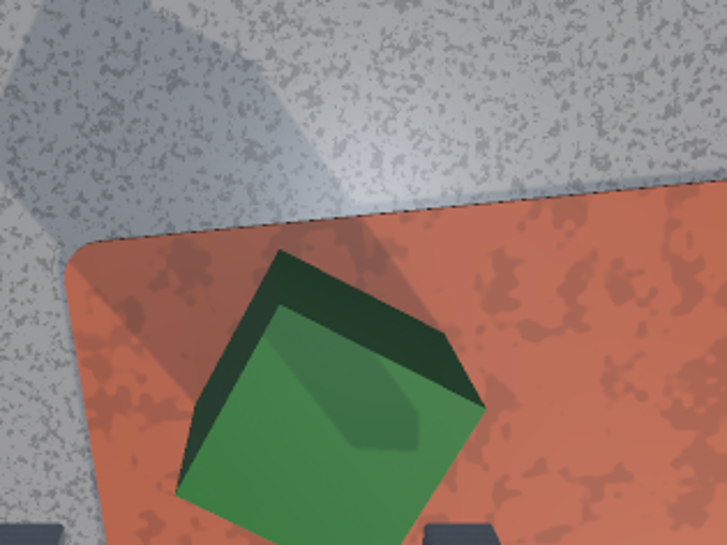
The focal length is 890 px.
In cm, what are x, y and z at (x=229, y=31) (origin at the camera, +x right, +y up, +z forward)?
(-2.6, 4.8, 17.2)

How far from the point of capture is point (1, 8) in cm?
16.6

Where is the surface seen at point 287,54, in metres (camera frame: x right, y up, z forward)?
(-0.015, 0.043, 0.174)

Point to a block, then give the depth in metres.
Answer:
(326, 421), 0.151 metres

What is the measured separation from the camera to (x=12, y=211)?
17.7cm

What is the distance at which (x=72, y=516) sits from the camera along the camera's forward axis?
196 mm

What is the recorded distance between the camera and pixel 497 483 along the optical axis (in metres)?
0.20

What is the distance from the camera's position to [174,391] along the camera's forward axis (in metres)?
0.19

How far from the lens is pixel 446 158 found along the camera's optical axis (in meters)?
0.18

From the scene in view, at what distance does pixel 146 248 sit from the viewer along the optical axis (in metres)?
0.18

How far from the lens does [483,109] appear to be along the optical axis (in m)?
0.18
